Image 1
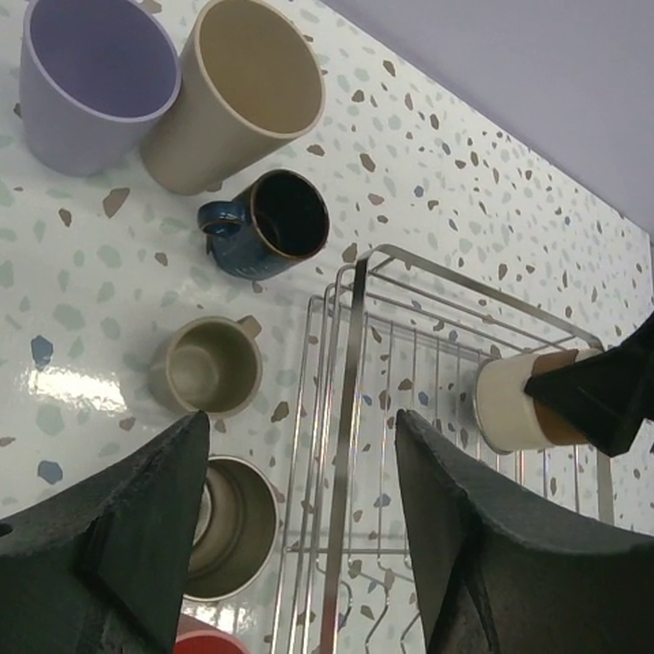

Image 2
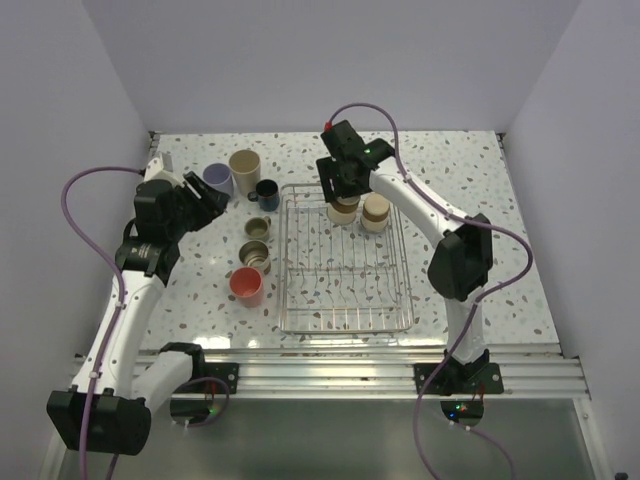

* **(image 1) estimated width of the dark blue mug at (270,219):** 6 centimeters
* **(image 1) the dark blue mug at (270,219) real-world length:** 9 centimeters
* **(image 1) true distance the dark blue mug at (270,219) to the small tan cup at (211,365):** 12 centimeters
